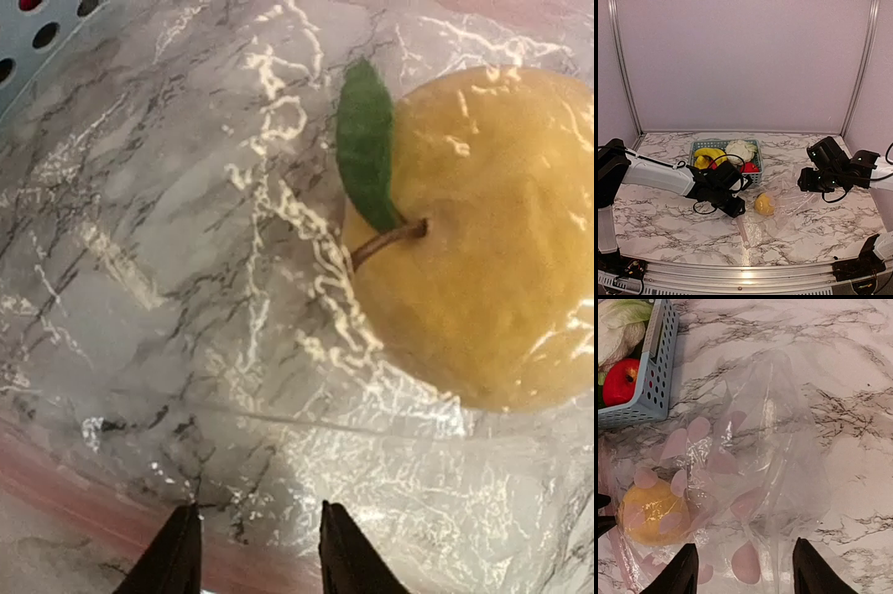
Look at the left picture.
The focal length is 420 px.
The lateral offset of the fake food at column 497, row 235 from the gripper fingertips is 0.041 m right.
